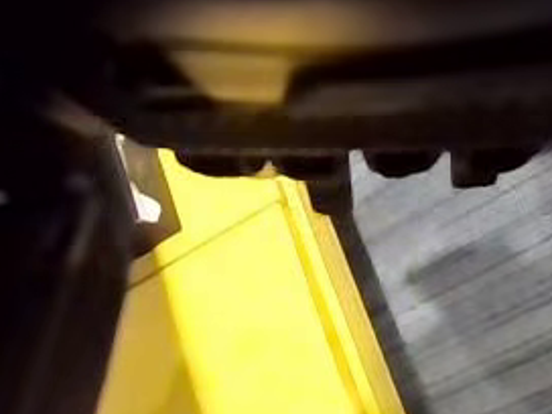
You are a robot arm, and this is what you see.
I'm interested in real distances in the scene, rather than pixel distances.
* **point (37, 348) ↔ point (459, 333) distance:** 64 cm
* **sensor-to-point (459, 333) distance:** 64 cm
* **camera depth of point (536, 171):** 62 cm
